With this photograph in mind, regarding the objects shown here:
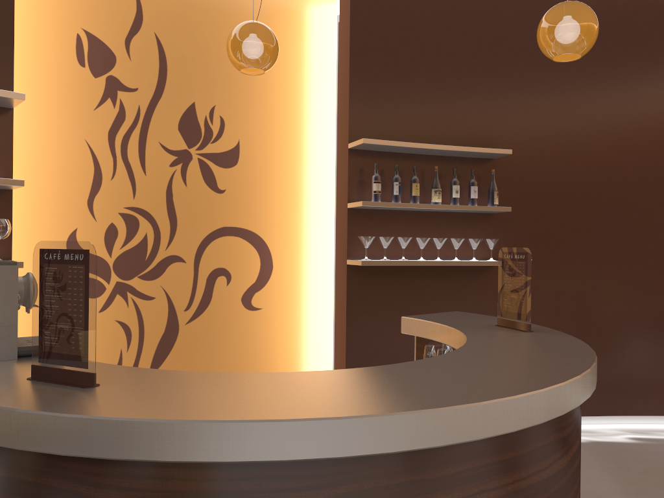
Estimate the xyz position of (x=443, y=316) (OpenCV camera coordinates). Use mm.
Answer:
(664, 401, 3434)

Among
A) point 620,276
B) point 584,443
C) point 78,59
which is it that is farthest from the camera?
point 620,276

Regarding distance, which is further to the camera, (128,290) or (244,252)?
(244,252)

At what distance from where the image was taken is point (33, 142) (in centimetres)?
390

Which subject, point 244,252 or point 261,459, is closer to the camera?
point 261,459

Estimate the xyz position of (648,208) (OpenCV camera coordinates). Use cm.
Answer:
(269, -34, 488)

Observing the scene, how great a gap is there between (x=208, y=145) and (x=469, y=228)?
2.18 meters

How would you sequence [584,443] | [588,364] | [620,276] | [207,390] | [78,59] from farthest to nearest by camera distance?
[620,276]
[584,443]
[78,59]
[588,364]
[207,390]

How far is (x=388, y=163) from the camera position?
4.43 meters

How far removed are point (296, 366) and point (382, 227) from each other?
4.82 feet

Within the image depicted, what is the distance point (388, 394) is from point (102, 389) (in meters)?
0.80

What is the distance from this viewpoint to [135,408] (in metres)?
1.42

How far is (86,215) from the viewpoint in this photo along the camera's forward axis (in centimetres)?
408

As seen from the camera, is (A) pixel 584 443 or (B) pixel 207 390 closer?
(B) pixel 207 390

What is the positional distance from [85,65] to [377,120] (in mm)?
2137

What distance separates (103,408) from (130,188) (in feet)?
10.1

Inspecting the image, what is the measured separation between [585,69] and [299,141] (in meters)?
2.48

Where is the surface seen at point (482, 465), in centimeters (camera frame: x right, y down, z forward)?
(42, 60, 160)

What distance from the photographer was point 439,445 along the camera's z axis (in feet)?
4.78

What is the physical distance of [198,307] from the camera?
14.8 ft

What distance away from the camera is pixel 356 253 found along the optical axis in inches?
171

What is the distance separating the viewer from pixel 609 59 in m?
4.86

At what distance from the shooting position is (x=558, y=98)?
15.8 feet
